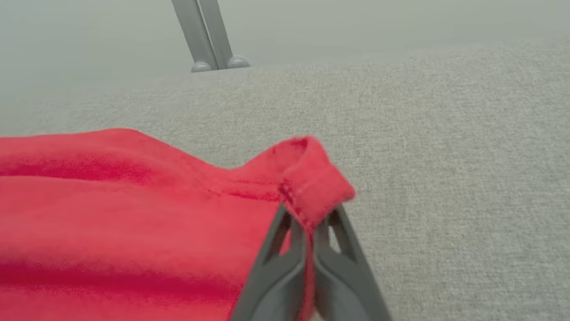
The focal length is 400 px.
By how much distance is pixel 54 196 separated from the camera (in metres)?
0.163

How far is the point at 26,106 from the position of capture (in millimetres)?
396

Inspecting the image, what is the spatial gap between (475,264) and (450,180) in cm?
5.4

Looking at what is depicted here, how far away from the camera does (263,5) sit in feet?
2.142

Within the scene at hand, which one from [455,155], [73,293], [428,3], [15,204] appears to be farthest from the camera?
[428,3]

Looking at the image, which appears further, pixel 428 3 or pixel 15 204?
pixel 428 3

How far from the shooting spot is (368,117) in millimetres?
274

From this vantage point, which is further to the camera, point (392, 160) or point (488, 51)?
point (488, 51)

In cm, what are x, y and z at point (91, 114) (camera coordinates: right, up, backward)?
(-16.6, 3.9, -35.1)

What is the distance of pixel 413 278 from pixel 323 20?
0.555 m

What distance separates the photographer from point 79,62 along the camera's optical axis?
751mm

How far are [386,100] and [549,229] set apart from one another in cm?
14.0

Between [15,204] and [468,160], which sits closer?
[15,204]

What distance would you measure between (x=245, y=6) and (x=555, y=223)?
581 millimetres

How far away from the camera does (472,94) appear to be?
27.7cm

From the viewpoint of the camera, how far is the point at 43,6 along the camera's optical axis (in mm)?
690

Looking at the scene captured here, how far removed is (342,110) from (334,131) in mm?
27

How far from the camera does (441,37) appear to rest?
2.129 ft

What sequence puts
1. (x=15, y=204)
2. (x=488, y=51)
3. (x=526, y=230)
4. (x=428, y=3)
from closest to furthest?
1. (x=15, y=204)
2. (x=526, y=230)
3. (x=488, y=51)
4. (x=428, y=3)

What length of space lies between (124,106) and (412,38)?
1.586ft

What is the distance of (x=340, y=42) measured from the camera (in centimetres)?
67.4

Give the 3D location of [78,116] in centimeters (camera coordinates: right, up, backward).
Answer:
(-17.6, 3.7, -35.0)

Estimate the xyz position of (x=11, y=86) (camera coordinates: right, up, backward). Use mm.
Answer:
(-532, 144, -793)
